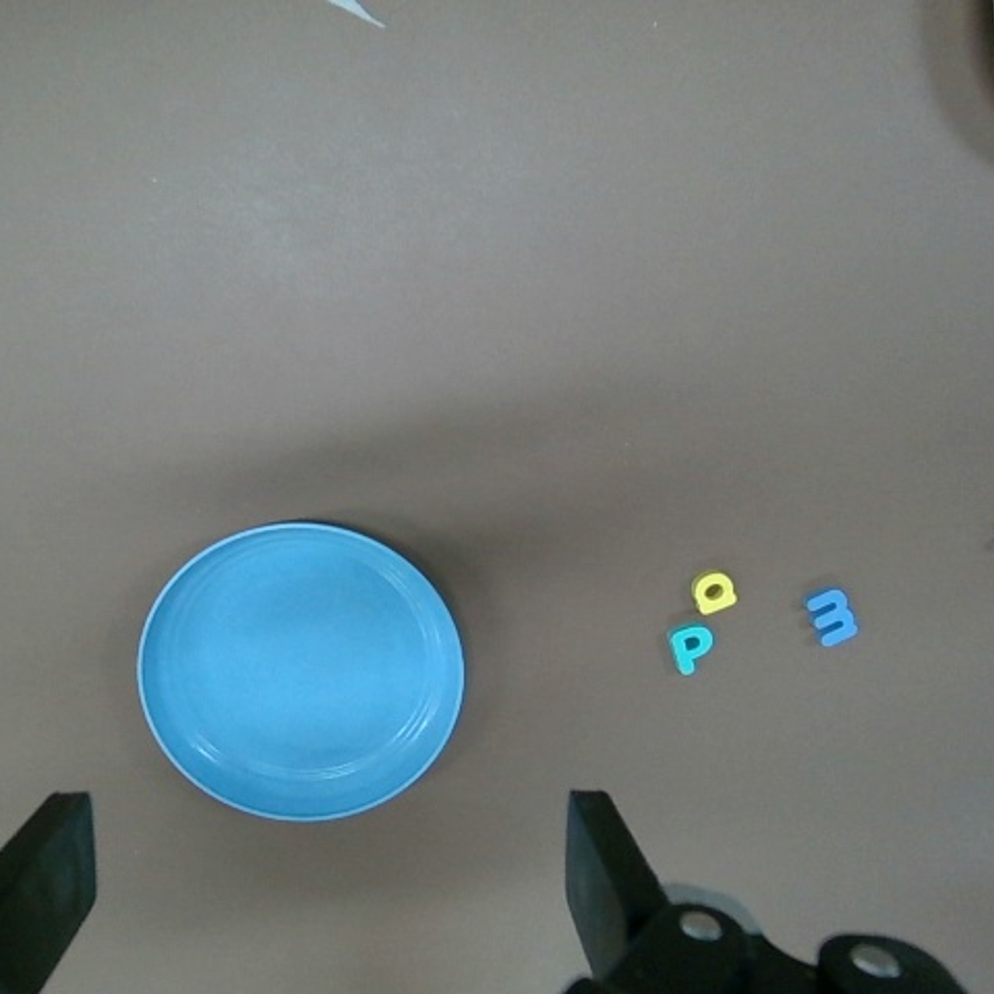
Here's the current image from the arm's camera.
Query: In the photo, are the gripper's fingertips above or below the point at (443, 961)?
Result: The gripper's fingertips appear above the point at (443, 961) in the photo.
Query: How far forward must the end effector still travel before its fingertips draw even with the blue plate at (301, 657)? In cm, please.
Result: 33.5 cm in the pointing direction.
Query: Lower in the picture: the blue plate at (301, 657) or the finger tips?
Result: In the picture, the finger tips appear lower than the blue plate at (301, 657).
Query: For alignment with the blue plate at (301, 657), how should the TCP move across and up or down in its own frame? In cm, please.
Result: The sideways and vertical offset from the gripper's axis to the blue plate at (301, 657) is 4.2 cm left and 6.2 cm down.
